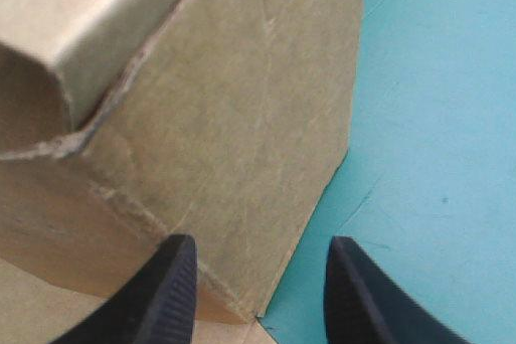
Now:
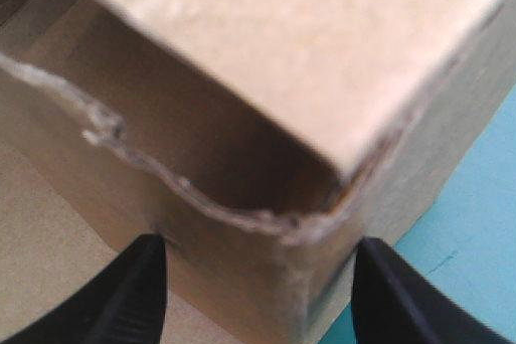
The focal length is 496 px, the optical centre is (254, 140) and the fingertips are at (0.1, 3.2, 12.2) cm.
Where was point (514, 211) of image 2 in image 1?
[414, 145]
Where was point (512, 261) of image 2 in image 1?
[419, 188]
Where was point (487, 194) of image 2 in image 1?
[389, 136]
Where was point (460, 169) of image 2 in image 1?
[358, 119]
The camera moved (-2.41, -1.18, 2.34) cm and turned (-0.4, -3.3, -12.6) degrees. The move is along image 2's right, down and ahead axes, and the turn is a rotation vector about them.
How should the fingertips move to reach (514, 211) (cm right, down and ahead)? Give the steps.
In image 1: (414, 145)
Lens distortion: small
With the camera's turn undone = (414, 145) rotated by (0.4, 3.3, 12.6) degrees = (441, 180)
Disparity in x = 441 - 514 = -73 px
Pixels from centre = 441 - 254 = 187 px
Depth = (focal length * move right - pixels from centre * move ahead) / disparity = (496 * (-2.41) - 187 * 2.34) / (-73) = (-1195.36 - 437.58) / (-73) = -1632.94 / (-73) = 22.4 cm
Right of the camera = (x - centre x) * depth / focal length = (514 - 254) * 22.4 / 496 = 11.7 cm
Down from the camera = (y - centre y) * depth / focal length = (211 - 140) * 22.4 / 496 = 3.2 cm
From the fingertips = (right, down, depth) - fingertips = (11.7, 3.2, 22.4) - (0.1, 3.2, 12.2) = (11.6, 0.0, 10.2) cm
Would closing now pinch that exact spot? no
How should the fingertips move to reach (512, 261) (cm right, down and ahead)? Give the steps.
In image 1: (419, 188)
Lens distortion: small
With the camera's turn undone = (419, 188) rotated by (0.4, 3.3, 12.6) degrees = (436, 224)
Disparity in x = 436 - 512 = -76 px
Pixels from centre = 436 - 254 = 182 px
Depth = (focal length * move right - pixels from centre * move ahead) / disparity = (496 * (-2.41) - 182 * 2.34) / (-76) = (-1195.36 - 425.88) / (-76) = -1621.24 / (-76) = 21.3 cm
Right of the camera: about 10.9 cm
Down from the camera: about 5.1 cm
From the fingertips = (right, down, depth) - fingertips = (10.9, 5.1, 21.3) - (0.1, 3.2, 12.2) = (10.8, 1.9, 9.1) cm
Would closing now pinch that exact spot? no
